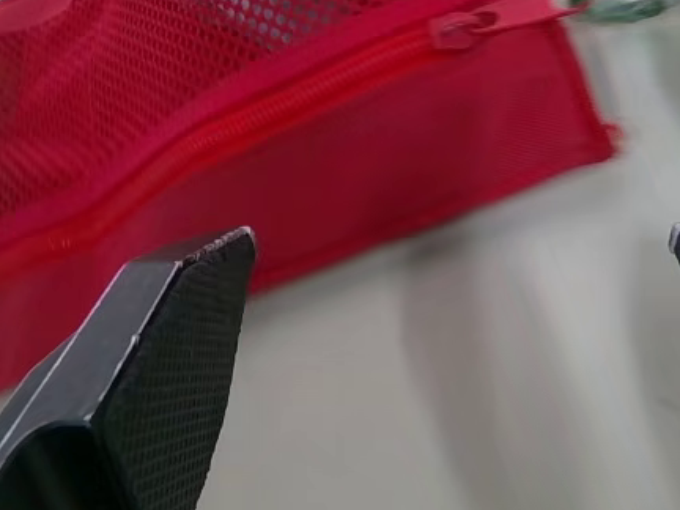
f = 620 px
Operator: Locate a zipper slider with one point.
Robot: <463, 25>
